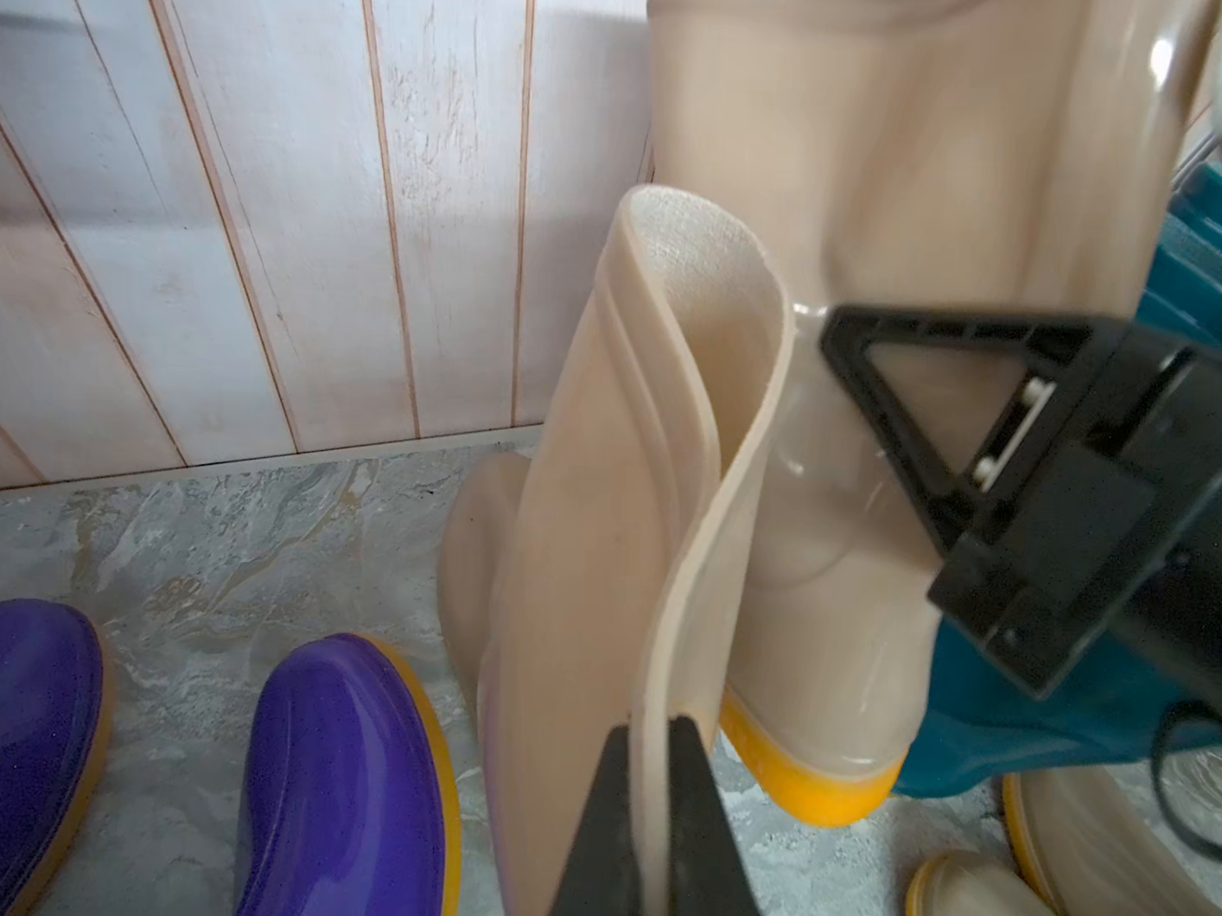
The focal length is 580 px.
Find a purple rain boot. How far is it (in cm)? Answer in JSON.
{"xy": [352, 794], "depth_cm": 21.6}
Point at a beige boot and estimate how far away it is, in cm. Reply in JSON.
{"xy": [928, 113], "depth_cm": 15.7}
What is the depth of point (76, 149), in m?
0.245
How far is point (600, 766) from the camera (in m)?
0.079
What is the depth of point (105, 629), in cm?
29.6
